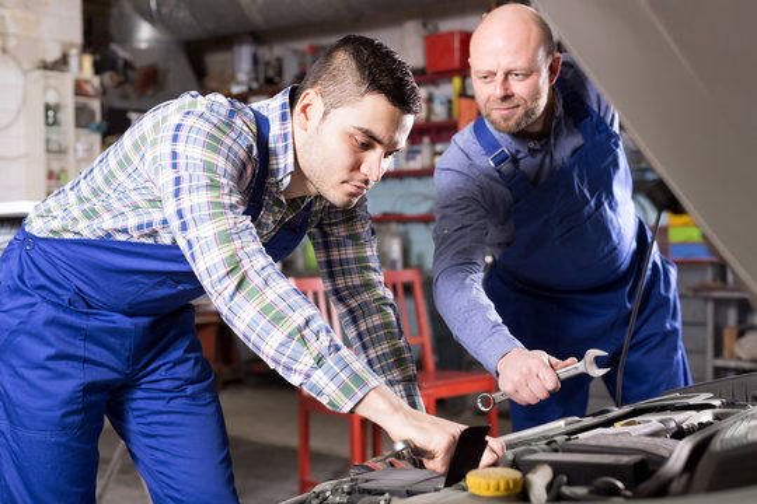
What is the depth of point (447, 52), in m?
5.336
